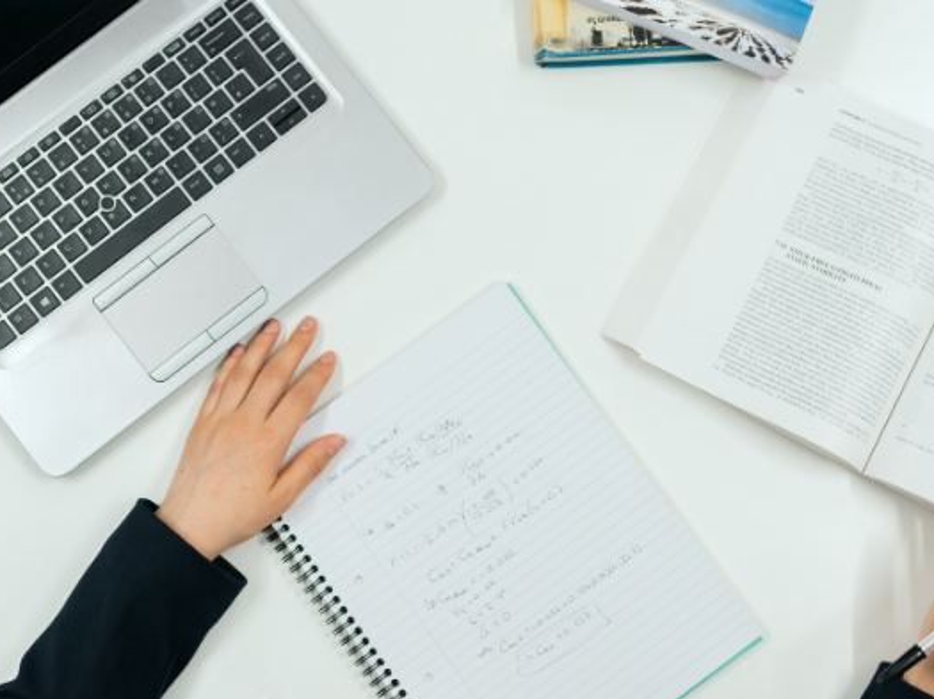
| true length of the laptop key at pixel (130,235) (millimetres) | 88 |
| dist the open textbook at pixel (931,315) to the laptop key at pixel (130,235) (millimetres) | 547 |
